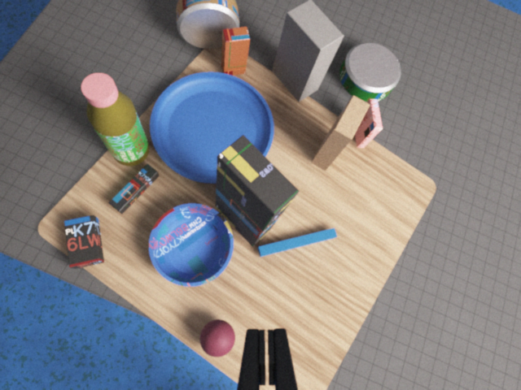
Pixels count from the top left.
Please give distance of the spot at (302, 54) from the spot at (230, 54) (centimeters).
9.7
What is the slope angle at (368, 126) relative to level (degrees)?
90
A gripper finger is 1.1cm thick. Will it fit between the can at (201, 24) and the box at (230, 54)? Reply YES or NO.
YES
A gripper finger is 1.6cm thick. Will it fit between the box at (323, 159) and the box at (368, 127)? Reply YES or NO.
YES
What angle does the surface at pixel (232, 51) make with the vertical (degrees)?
0
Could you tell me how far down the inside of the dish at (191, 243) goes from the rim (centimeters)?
2.6
